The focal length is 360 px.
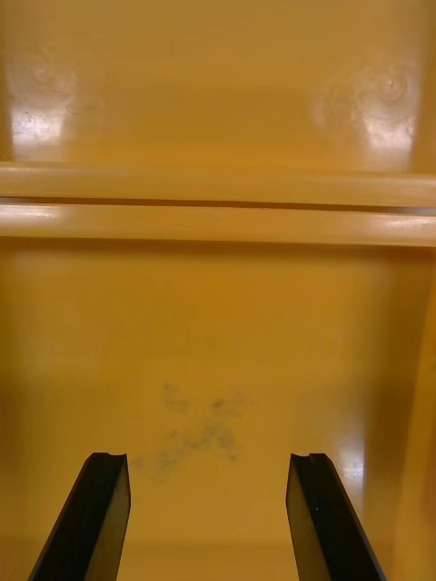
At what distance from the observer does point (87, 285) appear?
23.0cm

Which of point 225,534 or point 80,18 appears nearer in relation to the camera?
point 80,18

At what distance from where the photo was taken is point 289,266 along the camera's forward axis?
0.756 feet

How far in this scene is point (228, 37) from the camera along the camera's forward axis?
205mm

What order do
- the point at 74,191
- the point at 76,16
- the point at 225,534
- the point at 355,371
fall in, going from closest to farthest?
the point at 74,191
the point at 76,16
the point at 355,371
the point at 225,534

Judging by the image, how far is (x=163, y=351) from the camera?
0.239 meters

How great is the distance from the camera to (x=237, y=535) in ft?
0.872

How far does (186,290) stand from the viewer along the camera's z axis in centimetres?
23.2

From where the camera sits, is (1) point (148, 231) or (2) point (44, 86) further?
(2) point (44, 86)

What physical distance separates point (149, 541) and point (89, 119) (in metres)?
0.296

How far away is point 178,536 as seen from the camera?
265 mm

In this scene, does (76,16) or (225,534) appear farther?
(225,534)

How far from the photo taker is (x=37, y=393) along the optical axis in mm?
243

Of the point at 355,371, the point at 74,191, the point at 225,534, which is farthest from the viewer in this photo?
the point at 225,534

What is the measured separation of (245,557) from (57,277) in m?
0.250

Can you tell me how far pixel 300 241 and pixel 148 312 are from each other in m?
0.114

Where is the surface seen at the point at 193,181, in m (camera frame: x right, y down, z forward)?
(-0.008, -0.048, 0.158)

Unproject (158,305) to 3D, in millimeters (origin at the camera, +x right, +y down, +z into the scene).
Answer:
(-34, 10, 233)

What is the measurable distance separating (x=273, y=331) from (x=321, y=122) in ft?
0.438

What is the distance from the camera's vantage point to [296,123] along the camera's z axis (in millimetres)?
215

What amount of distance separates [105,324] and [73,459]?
10.3cm

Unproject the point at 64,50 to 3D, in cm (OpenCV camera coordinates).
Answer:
(-8.4, -13.9, 20.5)
